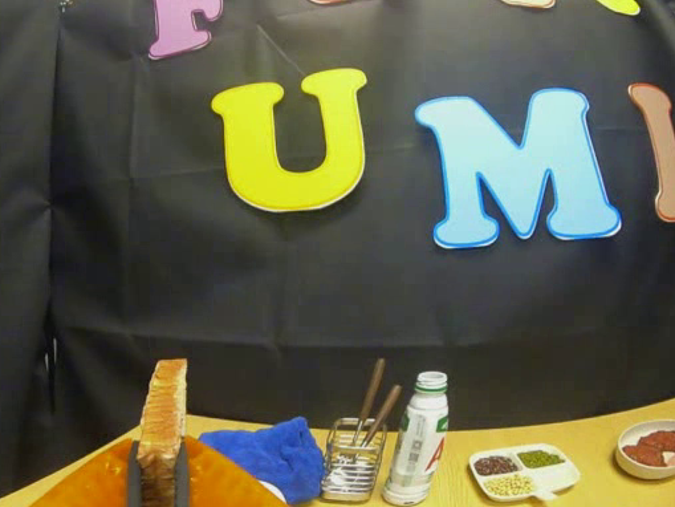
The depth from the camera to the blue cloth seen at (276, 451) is 53.1 centimeters.
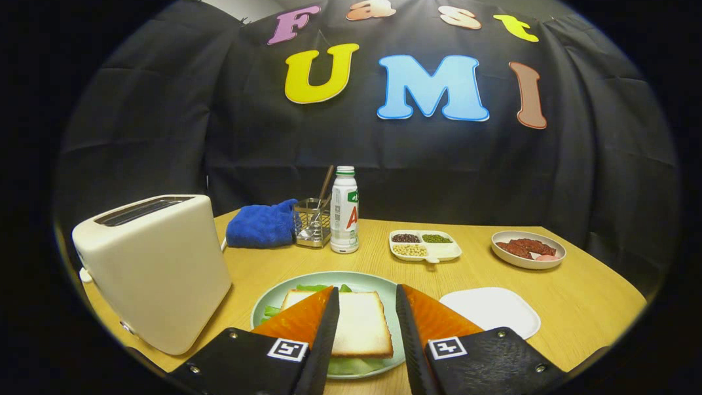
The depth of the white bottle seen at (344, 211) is 45.0 centimeters.
